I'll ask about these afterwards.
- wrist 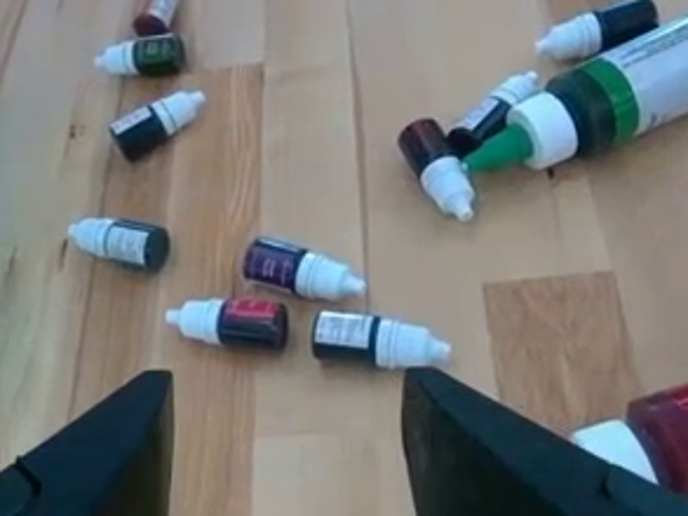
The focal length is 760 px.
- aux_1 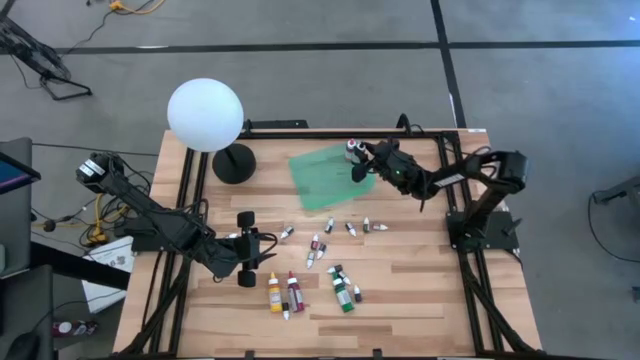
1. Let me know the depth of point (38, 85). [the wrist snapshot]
0.410 meters
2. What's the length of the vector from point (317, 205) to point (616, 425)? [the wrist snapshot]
0.150 meters
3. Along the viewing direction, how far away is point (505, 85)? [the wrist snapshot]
0.334 meters
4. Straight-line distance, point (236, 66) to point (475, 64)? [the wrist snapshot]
0.119 meters
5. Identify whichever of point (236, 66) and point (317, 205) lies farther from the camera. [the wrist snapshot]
point (236, 66)
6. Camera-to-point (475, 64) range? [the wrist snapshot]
0.367 meters
